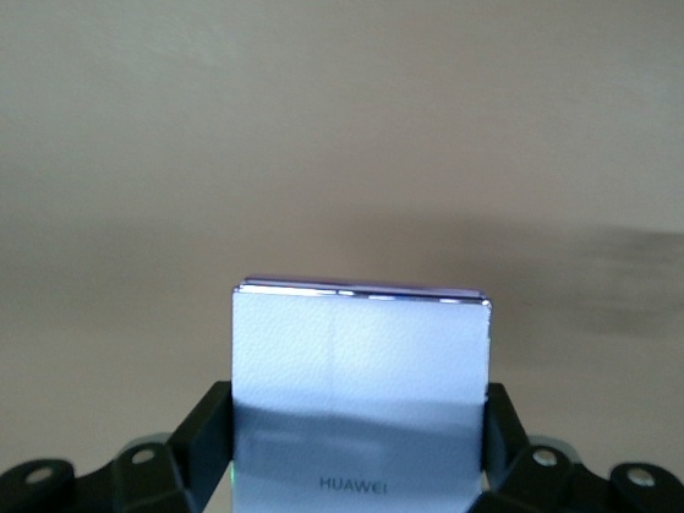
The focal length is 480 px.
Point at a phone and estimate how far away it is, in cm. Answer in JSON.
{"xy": [360, 380], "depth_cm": 13.4}
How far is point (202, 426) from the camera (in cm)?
12.4
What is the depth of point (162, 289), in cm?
41.1
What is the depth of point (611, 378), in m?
0.459
